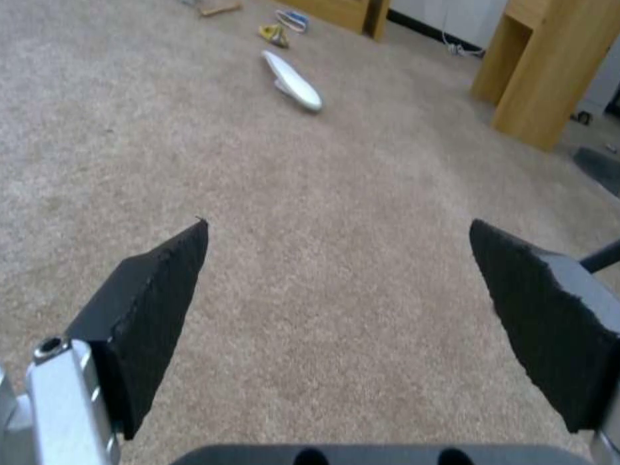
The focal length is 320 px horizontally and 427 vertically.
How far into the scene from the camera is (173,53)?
762mm

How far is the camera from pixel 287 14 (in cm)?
120.1

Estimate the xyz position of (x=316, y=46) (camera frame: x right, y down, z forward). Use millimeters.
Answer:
(22, -507, 1146)

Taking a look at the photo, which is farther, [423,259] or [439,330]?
[423,259]

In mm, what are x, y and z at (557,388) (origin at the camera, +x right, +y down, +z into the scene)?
(67, 32, 84)

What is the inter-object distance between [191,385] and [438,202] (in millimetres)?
556

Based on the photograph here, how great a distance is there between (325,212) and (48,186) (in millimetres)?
382

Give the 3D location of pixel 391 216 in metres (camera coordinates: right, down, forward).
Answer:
(0.148, -0.022, 0.582)

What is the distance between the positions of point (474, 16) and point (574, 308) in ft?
8.017

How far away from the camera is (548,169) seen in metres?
1.033

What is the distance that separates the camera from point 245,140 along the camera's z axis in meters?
0.606

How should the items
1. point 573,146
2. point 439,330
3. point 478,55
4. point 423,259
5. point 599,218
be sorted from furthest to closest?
point 478,55
point 573,146
point 599,218
point 423,259
point 439,330

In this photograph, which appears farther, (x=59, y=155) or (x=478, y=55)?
(x=478, y=55)

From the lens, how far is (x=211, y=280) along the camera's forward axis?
385 mm

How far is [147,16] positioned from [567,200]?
4.099ft

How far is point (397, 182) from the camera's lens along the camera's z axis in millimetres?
674

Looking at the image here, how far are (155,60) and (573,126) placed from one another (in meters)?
1.919

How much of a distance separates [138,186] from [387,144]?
0.556m

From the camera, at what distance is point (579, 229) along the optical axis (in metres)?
0.798

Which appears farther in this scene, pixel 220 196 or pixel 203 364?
pixel 220 196

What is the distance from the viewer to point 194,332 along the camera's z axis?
1.105ft

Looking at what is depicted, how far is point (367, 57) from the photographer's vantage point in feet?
4.134

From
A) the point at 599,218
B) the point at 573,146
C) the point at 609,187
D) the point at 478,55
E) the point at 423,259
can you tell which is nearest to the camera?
the point at 423,259
